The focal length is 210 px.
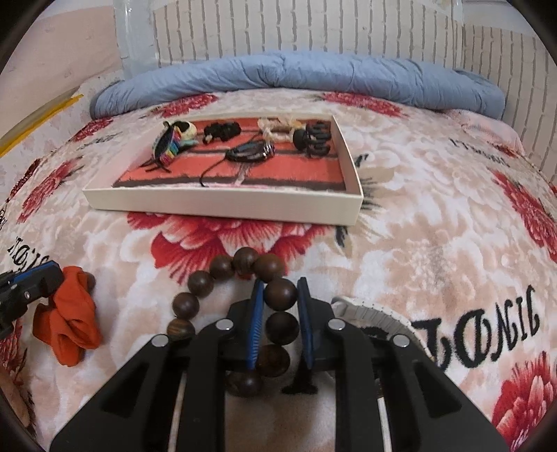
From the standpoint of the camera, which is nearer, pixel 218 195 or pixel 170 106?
pixel 218 195

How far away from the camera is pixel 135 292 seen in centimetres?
14.0

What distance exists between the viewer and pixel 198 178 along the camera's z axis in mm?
241

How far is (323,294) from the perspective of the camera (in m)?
0.15

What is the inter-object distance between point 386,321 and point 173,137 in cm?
31.8

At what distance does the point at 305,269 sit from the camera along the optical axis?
0.16 m

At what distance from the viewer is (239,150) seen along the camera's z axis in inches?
10.89

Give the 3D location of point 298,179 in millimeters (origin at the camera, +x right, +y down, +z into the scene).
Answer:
(22, -54, 235)

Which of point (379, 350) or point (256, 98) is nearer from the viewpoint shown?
point (379, 350)

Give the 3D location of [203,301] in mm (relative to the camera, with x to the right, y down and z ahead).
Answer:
(-54, 52, 141)

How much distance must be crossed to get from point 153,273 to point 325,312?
0.14 m

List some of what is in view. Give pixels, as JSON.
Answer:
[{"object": "brown wooden bead bracelet", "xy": [240, 262]}]

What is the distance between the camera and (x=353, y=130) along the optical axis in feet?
1.15

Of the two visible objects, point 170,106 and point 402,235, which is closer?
point 402,235

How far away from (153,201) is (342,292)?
7.56 inches

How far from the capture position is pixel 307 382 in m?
0.10

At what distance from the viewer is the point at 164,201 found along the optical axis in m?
0.19

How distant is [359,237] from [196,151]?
0.26m
